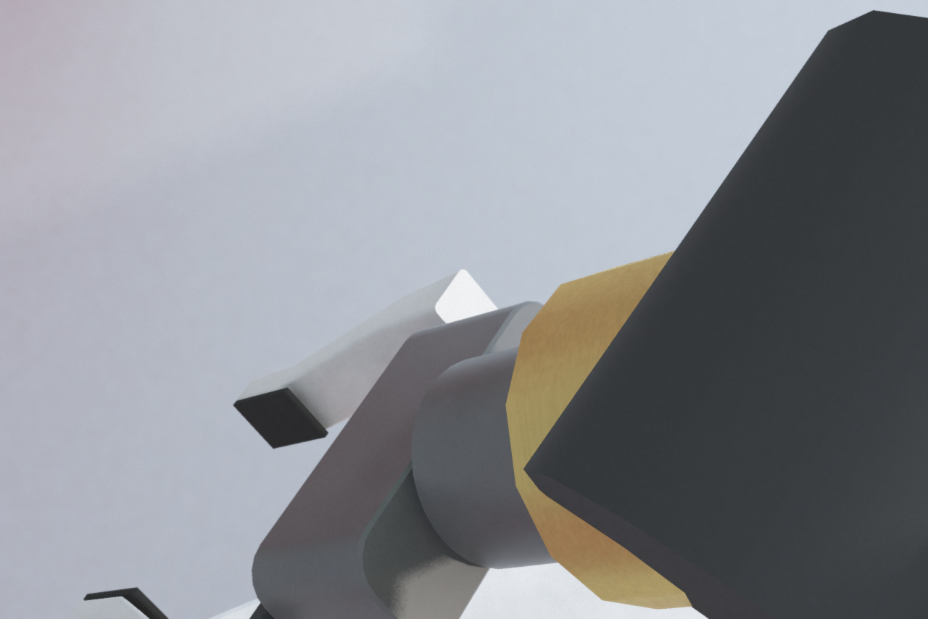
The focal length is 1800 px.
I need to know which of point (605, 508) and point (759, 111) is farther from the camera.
point (759, 111)
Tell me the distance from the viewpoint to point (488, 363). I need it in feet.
1.4 feet
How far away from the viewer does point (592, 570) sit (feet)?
1.2 feet
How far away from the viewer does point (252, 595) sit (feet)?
5.0 feet
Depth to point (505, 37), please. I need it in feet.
5.2 feet
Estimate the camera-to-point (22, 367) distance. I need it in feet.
5.1 feet
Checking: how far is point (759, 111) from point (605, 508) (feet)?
4.3 feet
